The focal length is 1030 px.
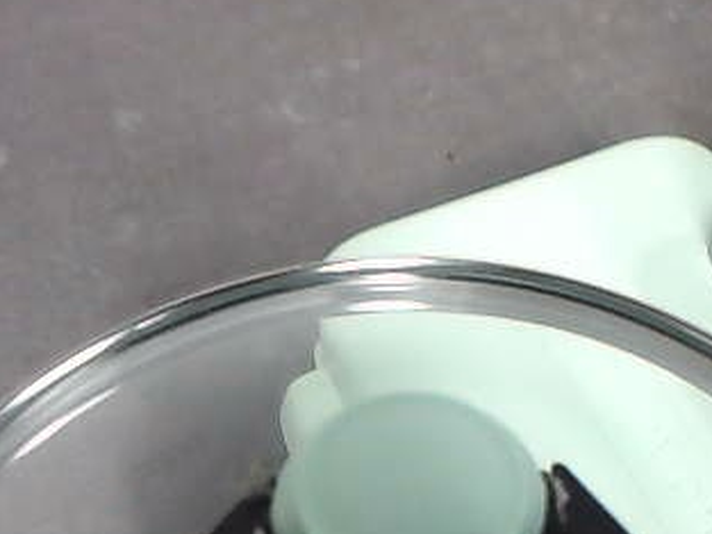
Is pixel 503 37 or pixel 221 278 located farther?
pixel 503 37

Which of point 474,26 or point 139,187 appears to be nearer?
point 139,187

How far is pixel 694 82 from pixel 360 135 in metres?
0.17

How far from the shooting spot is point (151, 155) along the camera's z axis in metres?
0.52

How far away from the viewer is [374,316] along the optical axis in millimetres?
178

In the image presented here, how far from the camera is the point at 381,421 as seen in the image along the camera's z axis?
0.357 ft

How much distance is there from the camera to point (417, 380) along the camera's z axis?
175mm

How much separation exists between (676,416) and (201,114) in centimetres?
39.9

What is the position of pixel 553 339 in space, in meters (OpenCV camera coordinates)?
(0.034, 0.012, 0.175)

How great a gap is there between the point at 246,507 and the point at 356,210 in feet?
1.25

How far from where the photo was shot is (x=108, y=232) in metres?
0.49

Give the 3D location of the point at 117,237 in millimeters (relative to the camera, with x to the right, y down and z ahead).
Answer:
(-111, -14, 489)

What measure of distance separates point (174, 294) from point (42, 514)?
314mm

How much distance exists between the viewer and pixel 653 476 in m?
0.17

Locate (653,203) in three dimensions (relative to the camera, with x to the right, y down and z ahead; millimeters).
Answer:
(108, -23, 371)

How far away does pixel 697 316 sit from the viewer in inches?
13.45

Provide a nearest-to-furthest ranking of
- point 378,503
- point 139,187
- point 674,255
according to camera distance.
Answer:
1. point 378,503
2. point 674,255
3. point 139,187

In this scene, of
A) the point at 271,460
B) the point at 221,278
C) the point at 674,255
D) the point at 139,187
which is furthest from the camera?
the point at 139,187

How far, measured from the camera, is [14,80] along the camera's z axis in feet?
1.81

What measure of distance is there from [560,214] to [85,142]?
26.3cm

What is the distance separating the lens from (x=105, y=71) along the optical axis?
0.55 meters

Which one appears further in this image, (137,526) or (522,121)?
(522,121)

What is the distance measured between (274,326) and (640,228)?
0.733 feet
